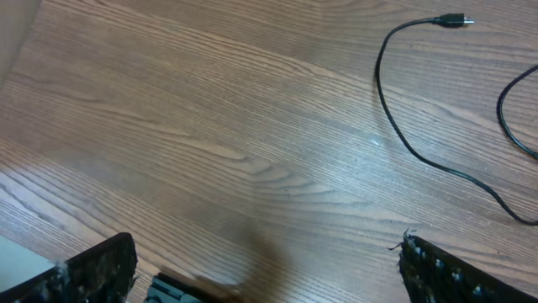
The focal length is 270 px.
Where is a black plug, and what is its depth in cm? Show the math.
Location: (450, 20)
Opposite edges: (434, 20), (472, 20)
Apparent size = 472 - 434 = 38 px
Real size ≈ 5.0 cm
Depth = focal length · real size / apparent size = 270 · 5.0 / 38 = 35.5 cm
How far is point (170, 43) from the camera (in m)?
0.443
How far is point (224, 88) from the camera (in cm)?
42.0
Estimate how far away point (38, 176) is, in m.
0.448
